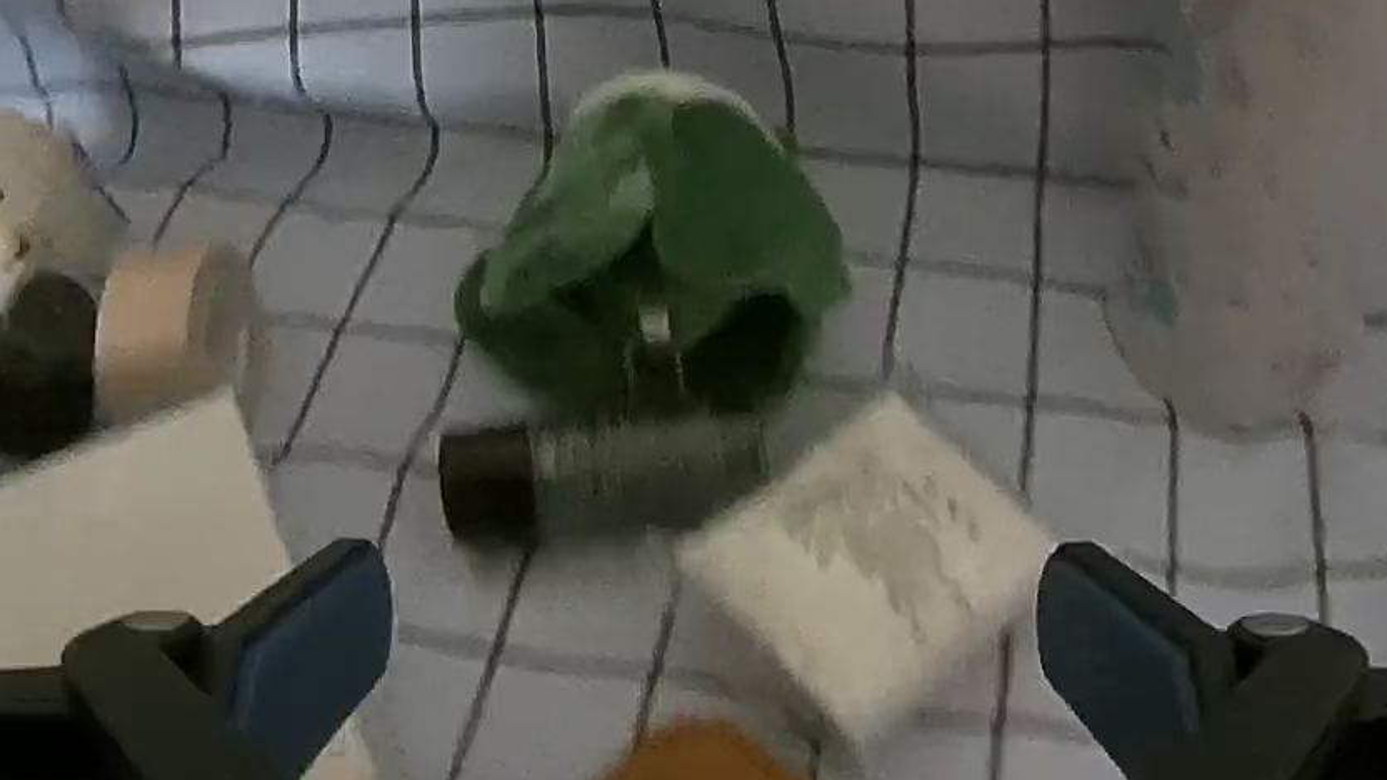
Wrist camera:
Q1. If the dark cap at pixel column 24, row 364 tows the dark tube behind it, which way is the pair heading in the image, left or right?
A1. Left.

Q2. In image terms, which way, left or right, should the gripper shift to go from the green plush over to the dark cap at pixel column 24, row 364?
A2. Left.

